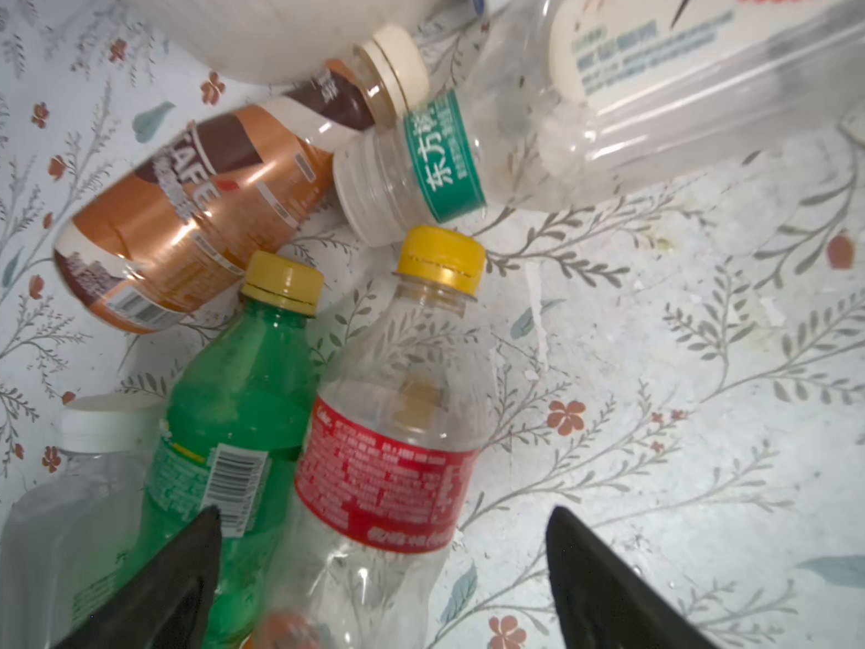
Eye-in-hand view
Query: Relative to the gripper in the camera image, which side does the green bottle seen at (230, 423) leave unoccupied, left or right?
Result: right
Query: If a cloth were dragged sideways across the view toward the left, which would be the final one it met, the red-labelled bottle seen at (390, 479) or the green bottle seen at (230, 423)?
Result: the green bottle
